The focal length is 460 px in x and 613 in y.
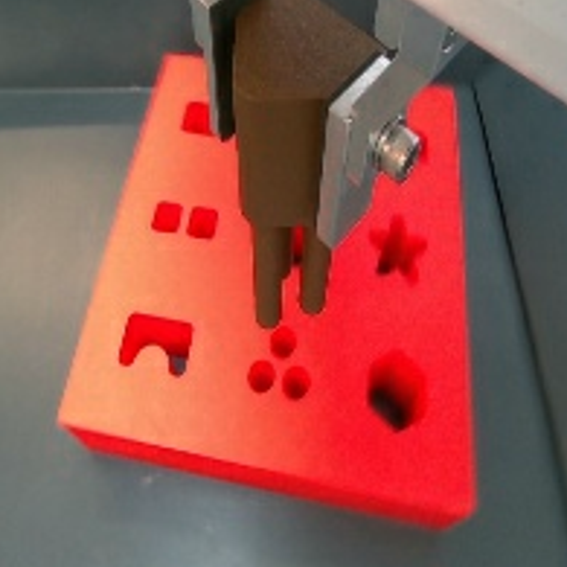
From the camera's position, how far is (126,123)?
39.6 cm

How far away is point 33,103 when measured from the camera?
1.326 ft

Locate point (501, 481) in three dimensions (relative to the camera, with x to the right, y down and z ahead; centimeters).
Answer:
(13.7, 9.3, 29.5)

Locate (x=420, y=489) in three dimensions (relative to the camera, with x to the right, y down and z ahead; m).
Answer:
(0.071, 0.081, 0.245)

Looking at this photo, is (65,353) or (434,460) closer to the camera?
(434,460)

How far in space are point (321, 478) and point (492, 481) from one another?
12.3 cm

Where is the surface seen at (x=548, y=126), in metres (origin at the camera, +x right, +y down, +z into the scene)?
(0.204, -0.091, 0.352)

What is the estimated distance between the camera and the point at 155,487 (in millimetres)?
290

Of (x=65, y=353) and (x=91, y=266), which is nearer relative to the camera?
(x=65, y=353)

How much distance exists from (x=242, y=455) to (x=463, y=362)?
13.4 centimetres

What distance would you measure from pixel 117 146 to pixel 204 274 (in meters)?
0.16

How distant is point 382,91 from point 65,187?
334 mm

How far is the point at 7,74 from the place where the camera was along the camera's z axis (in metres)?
0.40

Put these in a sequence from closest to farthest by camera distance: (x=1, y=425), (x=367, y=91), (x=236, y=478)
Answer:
(x=367, y=91)
(x=236, y=478)
(x=1, y=425)

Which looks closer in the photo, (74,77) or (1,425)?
(1,425)

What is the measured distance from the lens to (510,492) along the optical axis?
0.29 m

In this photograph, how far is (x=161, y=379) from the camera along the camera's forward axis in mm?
263

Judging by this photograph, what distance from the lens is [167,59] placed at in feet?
1.18

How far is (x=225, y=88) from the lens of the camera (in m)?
0.15

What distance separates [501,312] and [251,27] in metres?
0.27

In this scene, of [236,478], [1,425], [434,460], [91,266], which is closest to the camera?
[434,460]

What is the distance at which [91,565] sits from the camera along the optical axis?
0.898 feet

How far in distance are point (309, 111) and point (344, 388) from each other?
168 mm
